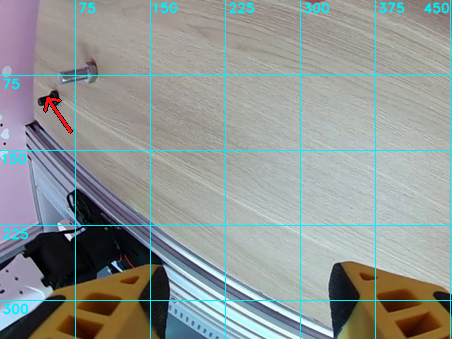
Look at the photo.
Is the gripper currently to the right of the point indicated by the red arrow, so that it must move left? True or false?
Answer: True.
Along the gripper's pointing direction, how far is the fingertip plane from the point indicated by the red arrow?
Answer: 30.3 cm forward.
